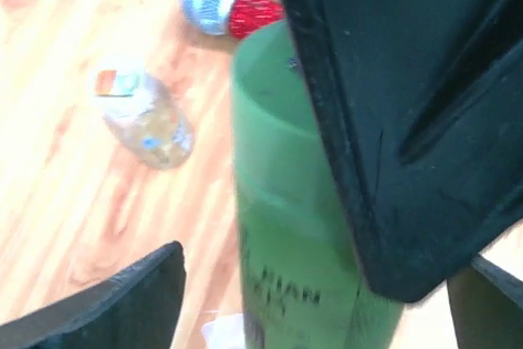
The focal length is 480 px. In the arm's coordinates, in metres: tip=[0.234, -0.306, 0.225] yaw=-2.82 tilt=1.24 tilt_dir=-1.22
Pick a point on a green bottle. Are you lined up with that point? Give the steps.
Green bottle: at (320, 325)
Where the gripper would land if it went straight down: (315, 255)
Gap right in the picture: about 0.003 m
Gap up in the picture: about -0.023 m
Picture right, in the arm's axes = (cos(yaw), sin(yaw)) = (cos(-2.82), sin(-2.82)) = (-0.949, -0.316)
Picture up, in the arm's axes = (-sin(yaw), cos(yaw)) = (0.316, -0.949)
Move = gap right * picture right + gap up * picture up = 0.003 * (-0.949, -0.316) + (-0.023) * (0.316, -0.949) = (-0.010, 0.021) m
Target = tip + move = (0.234, -0.306) + (-0.010, 0.021) = (0.224, -0.285) m
Distance to move = sqrt((-0.010)^2 + 0.021^2) = 0.023 m
Lined up (within 0.02 m)? 0.023 >= 0.02, so no
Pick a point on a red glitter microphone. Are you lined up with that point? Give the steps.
Red glitter microphone: at (222, 9)
Where the gripper would land if it went straight down: (315, 255)
Gap right in the picture: about -0.091 m
Gap up in the picture: about 0.242 m
Picture right, in the arm's axes = (cos(yaw), sin(yaw)) = (cos(-2.82), sin(-2.82)) = (-0.949, -0.316)
Picture up, in the arm's axes = (-sin(yaw), cos(yaw)) = (0.316, -0.949)
Move = gap right * picture right + gap up * picture up = -0.091 * (-0.949, -0.316) + 0.242 * (0.316, -0.949) = (0.163, -0.201) m
Target = tip + move = (0.234, -0.306) + (0.163, -0.201) = (0.397, -0.507) m
Distance to move = sqrt(0.163^2 + (-0.201)^2) = 0.259 m
Lined up (within 0.02 m)? 0.259 >= 0.02, so no
